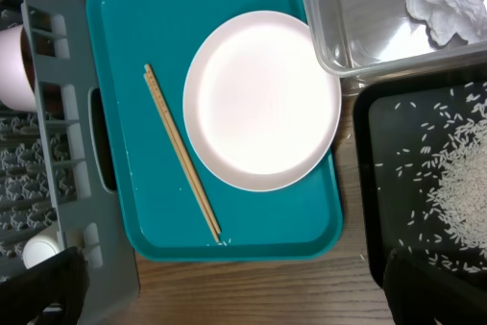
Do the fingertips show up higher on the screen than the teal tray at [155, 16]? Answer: No
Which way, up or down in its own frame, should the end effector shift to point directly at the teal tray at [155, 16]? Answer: Up
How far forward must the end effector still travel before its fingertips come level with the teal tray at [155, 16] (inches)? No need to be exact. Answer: 15 inches
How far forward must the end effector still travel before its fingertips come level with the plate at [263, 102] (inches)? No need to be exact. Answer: 10 inches
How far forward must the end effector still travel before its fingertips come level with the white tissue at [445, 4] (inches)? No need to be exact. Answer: 7 inches
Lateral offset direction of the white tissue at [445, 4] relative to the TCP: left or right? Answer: Right
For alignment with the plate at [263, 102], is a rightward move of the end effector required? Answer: Yes
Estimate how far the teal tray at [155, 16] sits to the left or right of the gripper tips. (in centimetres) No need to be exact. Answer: Left 11 centimetres
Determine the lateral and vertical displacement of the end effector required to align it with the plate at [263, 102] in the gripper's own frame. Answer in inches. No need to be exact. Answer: Right 1 inch; down 1 inch
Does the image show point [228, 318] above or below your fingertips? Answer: Below
